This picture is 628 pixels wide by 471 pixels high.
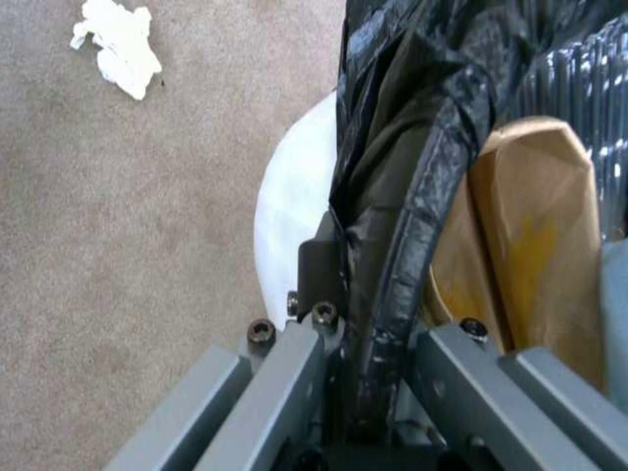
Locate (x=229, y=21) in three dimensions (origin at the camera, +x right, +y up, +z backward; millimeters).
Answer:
(-145, 272, -550)

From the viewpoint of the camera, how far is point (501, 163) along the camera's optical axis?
5.14 inches

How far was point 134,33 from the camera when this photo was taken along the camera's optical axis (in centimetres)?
43.7

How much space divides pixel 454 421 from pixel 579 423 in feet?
0.078

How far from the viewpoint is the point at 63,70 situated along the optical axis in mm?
395

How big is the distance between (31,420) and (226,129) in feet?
1.195

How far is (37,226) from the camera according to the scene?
36.0 cm

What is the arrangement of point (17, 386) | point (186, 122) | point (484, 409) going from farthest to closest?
point (186, 122) > point (17, 386) > point (484, 409)

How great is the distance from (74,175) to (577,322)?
481 mm

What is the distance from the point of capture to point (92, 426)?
36.2cm

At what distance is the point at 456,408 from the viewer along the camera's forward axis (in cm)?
7.4

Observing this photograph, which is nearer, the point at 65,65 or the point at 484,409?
the point at 484,409

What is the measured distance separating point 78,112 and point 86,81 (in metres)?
0.034

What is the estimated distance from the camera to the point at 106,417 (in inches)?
14.59

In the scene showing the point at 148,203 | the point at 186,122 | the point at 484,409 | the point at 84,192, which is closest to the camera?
the point at 484,409

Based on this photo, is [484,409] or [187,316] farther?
[187,316]

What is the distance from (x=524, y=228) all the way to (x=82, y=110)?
479 millimetres

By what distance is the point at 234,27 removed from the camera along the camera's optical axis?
0.554 metres

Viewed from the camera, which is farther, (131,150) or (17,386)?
(131,150)

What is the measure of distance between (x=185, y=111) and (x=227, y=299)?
22.1cm

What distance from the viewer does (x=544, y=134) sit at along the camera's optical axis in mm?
117

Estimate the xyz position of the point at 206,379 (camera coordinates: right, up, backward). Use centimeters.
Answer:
(-2.5, -2.5, -7.3)

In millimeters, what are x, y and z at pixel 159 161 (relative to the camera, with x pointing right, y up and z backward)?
(-217, 74, -448)
